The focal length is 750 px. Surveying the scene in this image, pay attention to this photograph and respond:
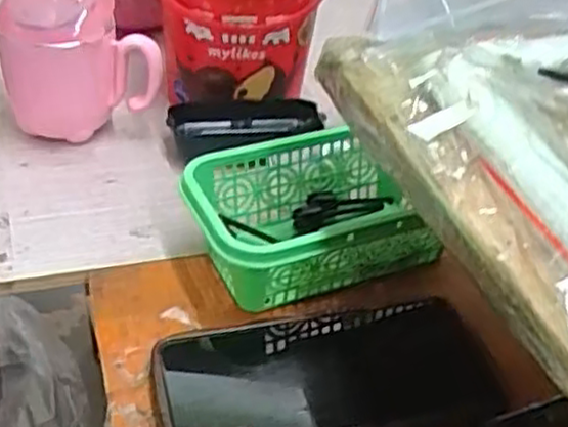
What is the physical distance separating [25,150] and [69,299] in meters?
0.908

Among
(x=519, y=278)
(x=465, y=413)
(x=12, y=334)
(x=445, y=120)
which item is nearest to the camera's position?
(x=519, y=278)

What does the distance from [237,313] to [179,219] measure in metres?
0.095

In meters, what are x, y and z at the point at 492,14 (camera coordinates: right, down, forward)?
(0.119, -0.114, 0.438)

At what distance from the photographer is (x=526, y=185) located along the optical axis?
0.271 m

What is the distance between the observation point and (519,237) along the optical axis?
0.259 m

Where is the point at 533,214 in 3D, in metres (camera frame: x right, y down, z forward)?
(0.085, 0.000, 0.261)

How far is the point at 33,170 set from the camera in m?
0.503

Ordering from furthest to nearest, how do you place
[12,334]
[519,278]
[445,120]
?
[12,334] → [445,120] → [519,278]

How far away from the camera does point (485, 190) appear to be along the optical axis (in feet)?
0.920

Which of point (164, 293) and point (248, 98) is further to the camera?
point (248, 98)

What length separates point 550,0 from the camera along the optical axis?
43.5 centimetres

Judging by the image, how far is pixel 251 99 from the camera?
55.5cm

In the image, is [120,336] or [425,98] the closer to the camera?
[425,98]

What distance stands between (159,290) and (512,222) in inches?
8.76

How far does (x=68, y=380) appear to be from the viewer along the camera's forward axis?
718mm

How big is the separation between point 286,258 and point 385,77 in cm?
10.1

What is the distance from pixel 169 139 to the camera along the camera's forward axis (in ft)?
1.782

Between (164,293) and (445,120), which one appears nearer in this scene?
(445,120)

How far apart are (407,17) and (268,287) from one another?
0.190 meters

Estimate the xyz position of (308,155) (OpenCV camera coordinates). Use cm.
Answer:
(1.5, -3.6, 46.0)

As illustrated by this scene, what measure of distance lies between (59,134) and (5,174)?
0.060m

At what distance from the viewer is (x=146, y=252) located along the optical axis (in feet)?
1.488
